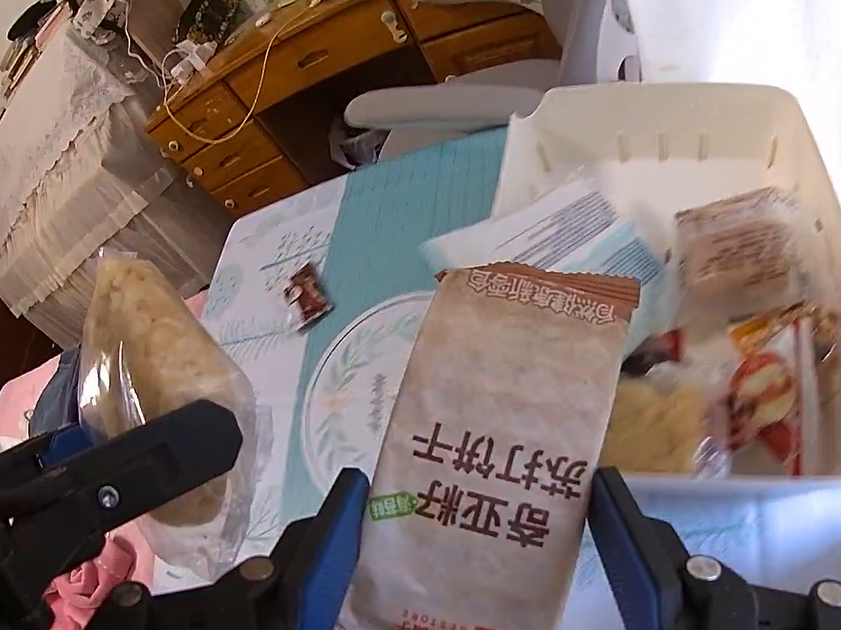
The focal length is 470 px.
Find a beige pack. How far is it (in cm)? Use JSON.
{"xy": [500, 416], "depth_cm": 11.3}
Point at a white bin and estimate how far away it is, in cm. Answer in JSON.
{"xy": [661, 151], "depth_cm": 37.3}
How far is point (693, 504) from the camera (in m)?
0.26
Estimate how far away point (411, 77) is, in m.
1.06
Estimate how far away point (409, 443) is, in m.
0.11
